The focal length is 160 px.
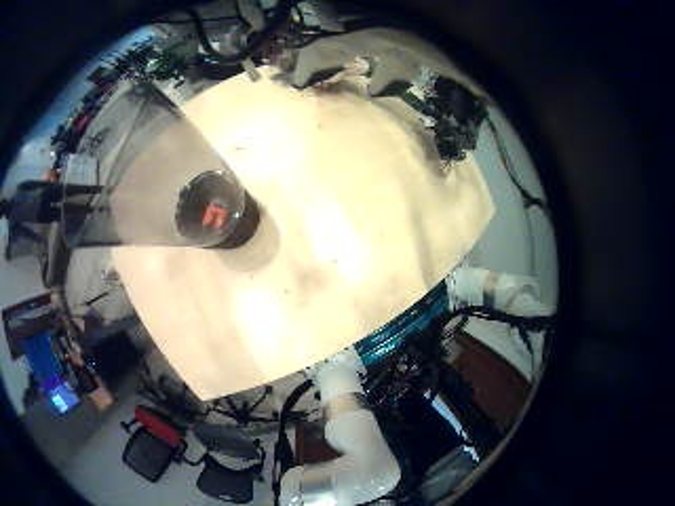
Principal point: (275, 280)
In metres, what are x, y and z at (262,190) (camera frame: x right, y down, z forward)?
(-0.023, -0.167, 0.268)

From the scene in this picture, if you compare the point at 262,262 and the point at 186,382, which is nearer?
the point at 262,262

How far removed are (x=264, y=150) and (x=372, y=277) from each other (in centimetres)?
32.4

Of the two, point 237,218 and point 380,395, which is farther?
point 380,395

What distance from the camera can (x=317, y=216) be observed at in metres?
0.266

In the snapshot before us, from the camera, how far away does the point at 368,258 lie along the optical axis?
0.882ft

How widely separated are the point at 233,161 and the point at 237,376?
47.6cm

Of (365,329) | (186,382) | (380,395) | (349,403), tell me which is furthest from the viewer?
(380,395)

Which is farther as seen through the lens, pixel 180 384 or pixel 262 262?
pixel 180 384

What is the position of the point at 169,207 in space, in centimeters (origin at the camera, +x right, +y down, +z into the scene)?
(-7.0, -4.9, 8.7)

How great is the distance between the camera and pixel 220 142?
0.837 feet

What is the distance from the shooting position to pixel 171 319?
33.1 centimetres

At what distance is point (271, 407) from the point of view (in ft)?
3.996

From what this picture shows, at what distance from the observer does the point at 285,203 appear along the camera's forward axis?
0.879 ft

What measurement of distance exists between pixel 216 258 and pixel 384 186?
365mm

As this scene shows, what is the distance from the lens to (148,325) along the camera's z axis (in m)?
0.344

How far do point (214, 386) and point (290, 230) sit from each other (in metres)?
0.424

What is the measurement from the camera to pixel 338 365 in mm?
327

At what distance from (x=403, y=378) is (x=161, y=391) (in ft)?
7.255

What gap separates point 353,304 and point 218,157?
0.311m

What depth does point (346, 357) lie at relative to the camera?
33.8 centimetres

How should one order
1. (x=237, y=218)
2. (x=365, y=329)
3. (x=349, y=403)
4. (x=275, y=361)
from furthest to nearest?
(x=275, y=361) > (x=365, y=329) > (x=349, y=403) > (x=237, y=218)

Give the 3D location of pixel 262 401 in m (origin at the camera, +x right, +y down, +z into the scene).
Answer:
(-0.112, 1.104, 1.213)
